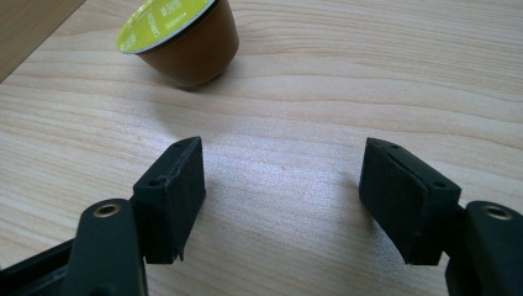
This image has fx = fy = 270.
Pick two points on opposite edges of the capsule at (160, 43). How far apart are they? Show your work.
Actual span ~ 5.0 cm
Endpoints: (116, 43), (238, 43)
Span in the image = 238 - 116 = 122 px
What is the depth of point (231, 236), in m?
0.097
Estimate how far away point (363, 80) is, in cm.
13.5
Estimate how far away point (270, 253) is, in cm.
9.5
